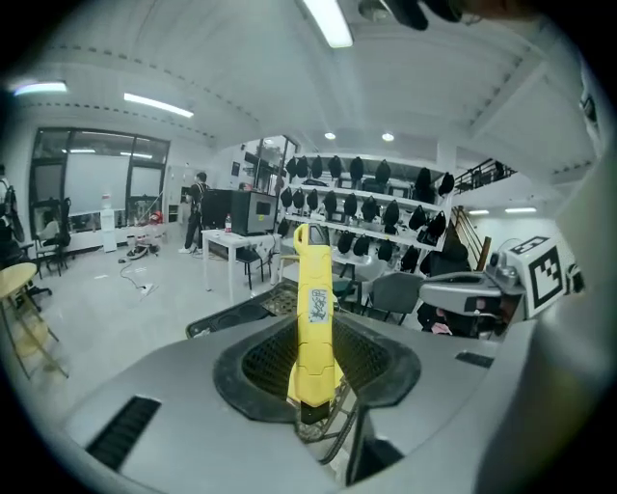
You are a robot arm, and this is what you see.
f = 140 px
Prompt: Does the point at (x=213, y=220) or the point at (x=289, y=299) sit farther from the camera? Reply in plain English.
Response: The point at (x=213, y=220).

Prompt: Determine the distance from the point at (x=190, y=300) to the point at (x=368, y=270). (in feet) Reply in plain English.
Response: They're about 6.8 ft apart.

Prompt: What's the camera's distance to the point at (x=190, y=300)? (in feet) Reply in plain English.
Response: That's 4.4 ft.

Prompt: Ranking the point at (x=181, y=195) and the point at (x=368, y=270) by distance from the camera, which comes out farther? Reply in plain English.
Response: Looks like the point at (x=181, y=195).

Prompt: I need to know which is nearer the camera, the point at (x=431, y=282) or the point at (x=216, y=271). Reply in plain English.
Response: The point at (x=431, y=282) is nearer.

